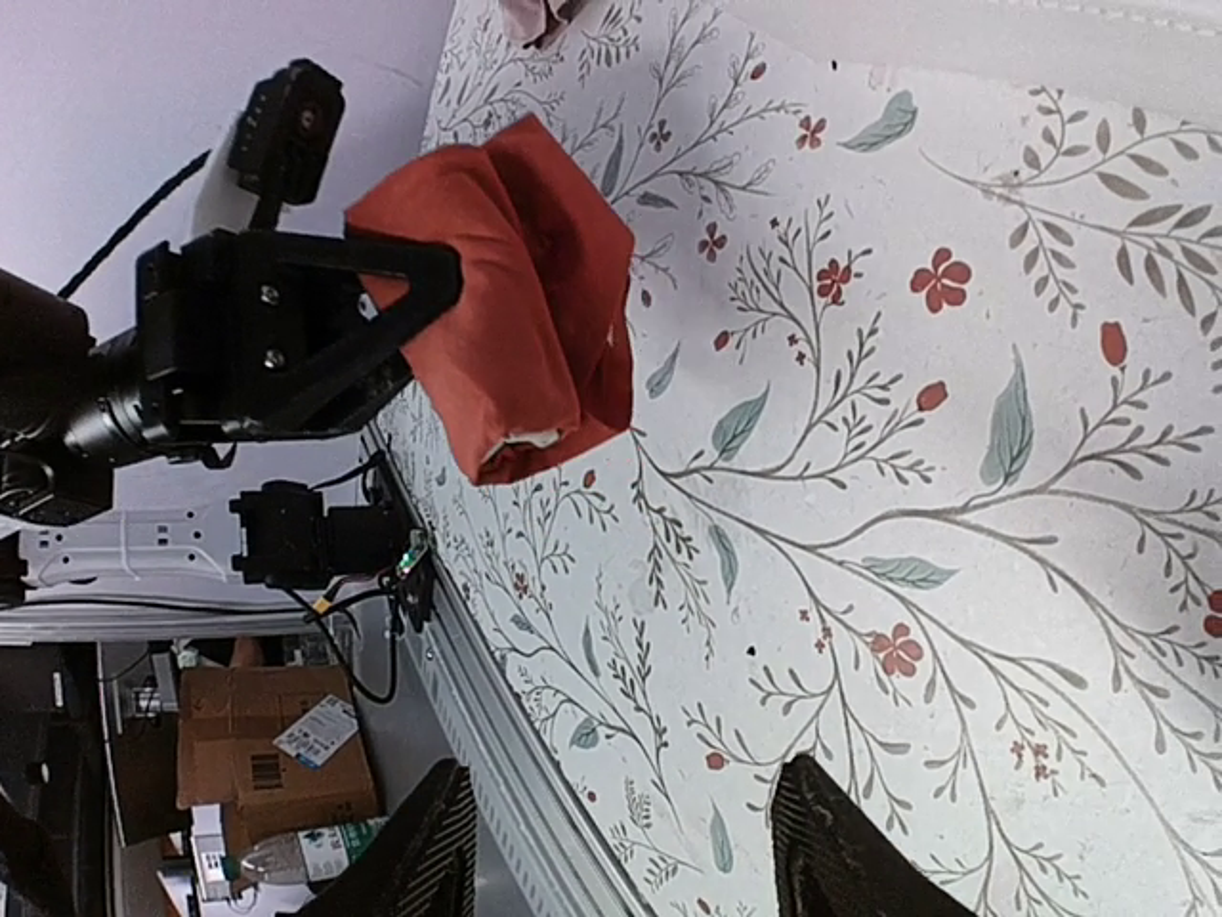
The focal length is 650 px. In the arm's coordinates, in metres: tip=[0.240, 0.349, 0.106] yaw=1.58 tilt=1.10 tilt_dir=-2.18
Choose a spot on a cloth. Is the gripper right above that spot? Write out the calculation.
Cloth: pixel (524, 363)
Going straight down, the gripper lands at: (941, 674)
Gap right in the picture ≈ -0.073 m
Gap up in the picture ≈ 0.085 m
Picture right, in the arm's axes = (cos(yaw), sin(yaw)) = (cos(1.58), sin(1.58)) = (-0.009, 1.000)
Picture up, in the arm's axes = (-sin(yaw), cos(yaw)) = (-1.000, -0.009)
Move = gap right · picture right + gap up · picture up = -0.073 · (-0.009, 1.000) + 0.085 · (-1.000, -0.009) = (-0.084, -0.074) m
Goal = tip + move = (0.240, 0.349) + (-0.084, -0.074) = (0.156, 0.275) m
Distance to move = √((-0.084)² + (-0.074)²) = 0.112 m
Lined up (within 0.02 m)? 0.112 ≥ 0.02, so no
